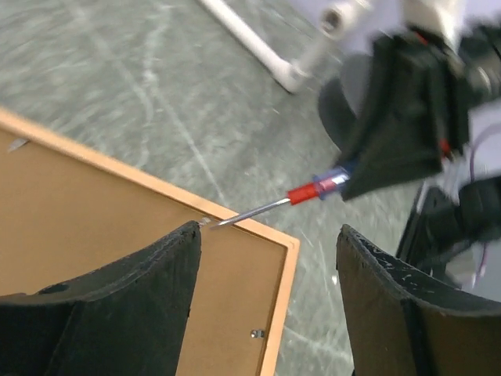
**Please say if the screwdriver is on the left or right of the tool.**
Right.

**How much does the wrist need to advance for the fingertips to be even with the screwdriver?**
97mm.

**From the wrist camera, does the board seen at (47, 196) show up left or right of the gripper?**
Left.

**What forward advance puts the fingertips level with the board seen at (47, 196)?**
116mm.

